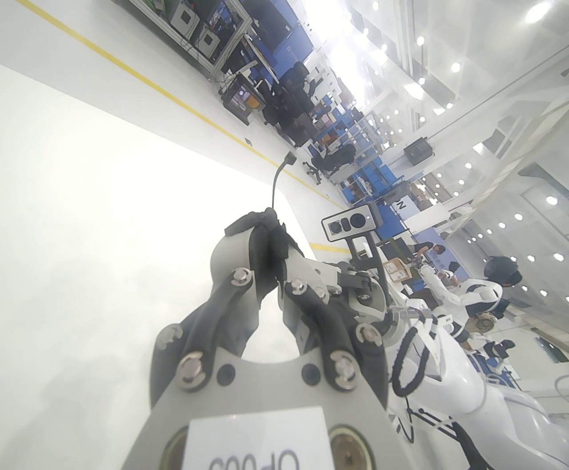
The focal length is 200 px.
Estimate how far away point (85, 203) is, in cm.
29.7
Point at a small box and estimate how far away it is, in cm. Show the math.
Position in the image: (398, 271)
Edge pixels: (392, 259), (402, 281)
Apparent size = √((402 − 392)² + (281 − 259)²) = 24 px
Physical size ≈ 27.1 cm
Depth = focal length × physical size ÷ apparent size = 200 × 27.1 ÷ 24 = 225.8 cm
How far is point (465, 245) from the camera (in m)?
6.414
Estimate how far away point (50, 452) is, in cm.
17.4
